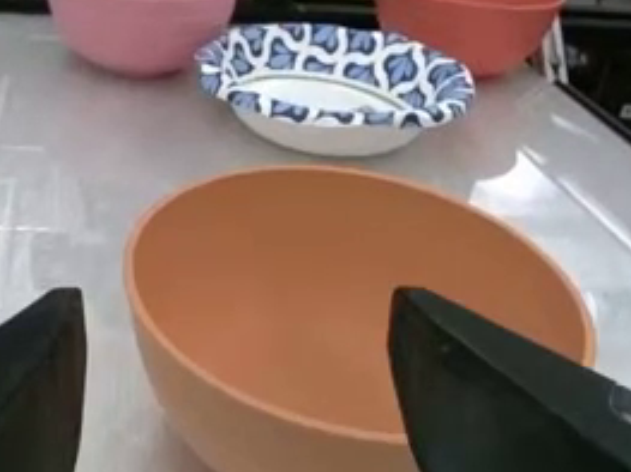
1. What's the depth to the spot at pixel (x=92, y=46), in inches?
Approx. 22.4in
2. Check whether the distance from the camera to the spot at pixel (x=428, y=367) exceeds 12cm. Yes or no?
No
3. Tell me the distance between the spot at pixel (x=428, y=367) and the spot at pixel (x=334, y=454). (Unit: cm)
Approx. 12.6cm
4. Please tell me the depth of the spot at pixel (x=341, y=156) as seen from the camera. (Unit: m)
Approx. 0.538m
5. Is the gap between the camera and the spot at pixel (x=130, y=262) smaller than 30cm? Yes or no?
Yes
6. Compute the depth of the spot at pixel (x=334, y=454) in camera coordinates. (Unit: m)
Approx. 0.216m
